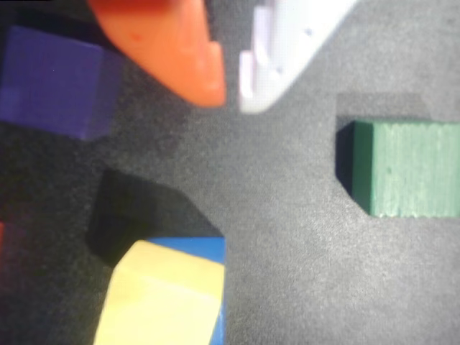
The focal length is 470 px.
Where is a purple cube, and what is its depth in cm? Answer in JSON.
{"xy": [61, 82], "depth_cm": 12.4}
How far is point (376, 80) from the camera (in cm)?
14.2
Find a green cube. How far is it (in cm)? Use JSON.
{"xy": [406, 161], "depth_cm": 12.5}
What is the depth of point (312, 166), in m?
0.146
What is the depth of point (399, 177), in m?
0.126
